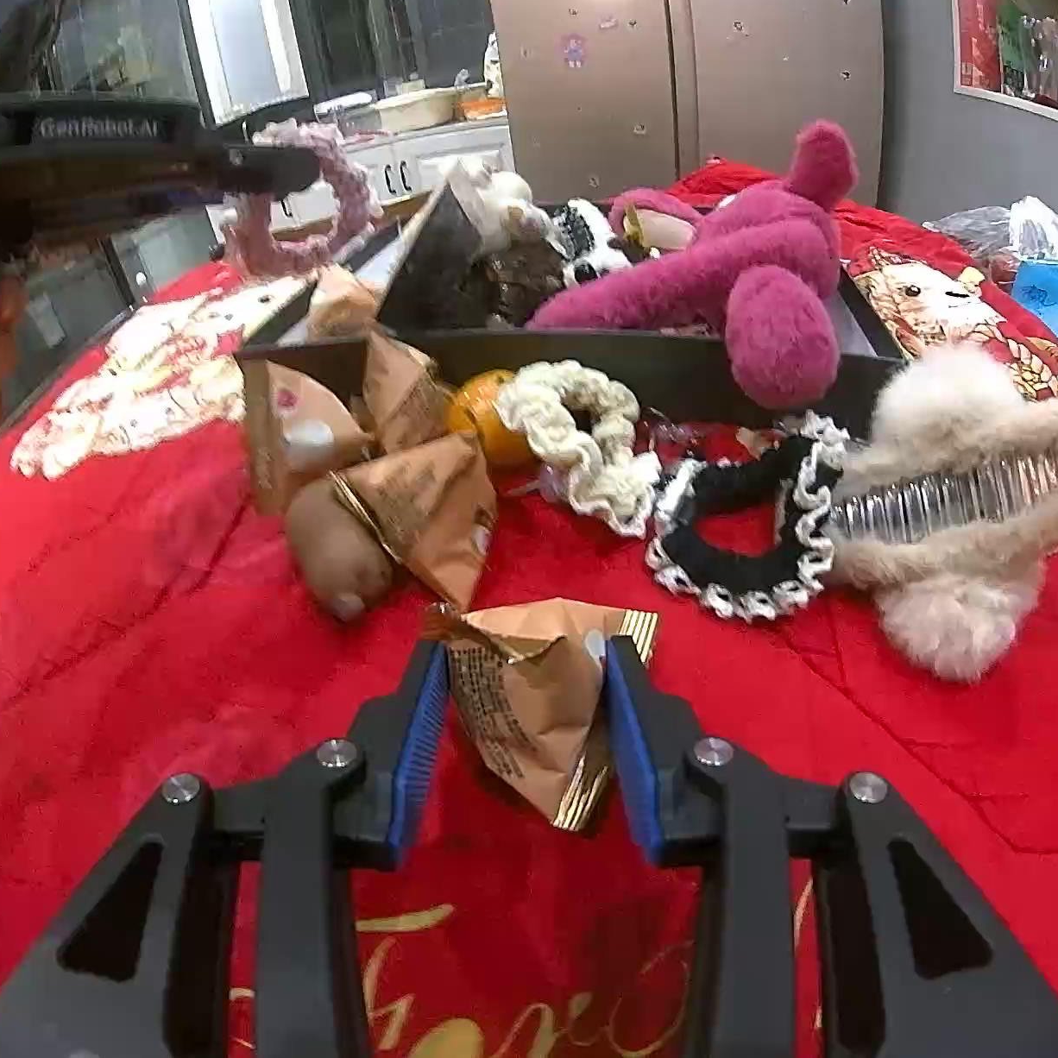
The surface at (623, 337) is 1.5 in above the tabletop.
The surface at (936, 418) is 2.0 in above the tabletop.
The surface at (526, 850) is 0.0 in above the tabletop.
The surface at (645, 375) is 0.8 in above the tabletop.
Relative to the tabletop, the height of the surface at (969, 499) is 1.5 in.
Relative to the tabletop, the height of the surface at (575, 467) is 1.2 in.
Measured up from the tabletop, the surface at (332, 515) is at 0.9 in.
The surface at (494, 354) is 1.2 in above the tabletop.
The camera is 5.2 in above the tabletop.
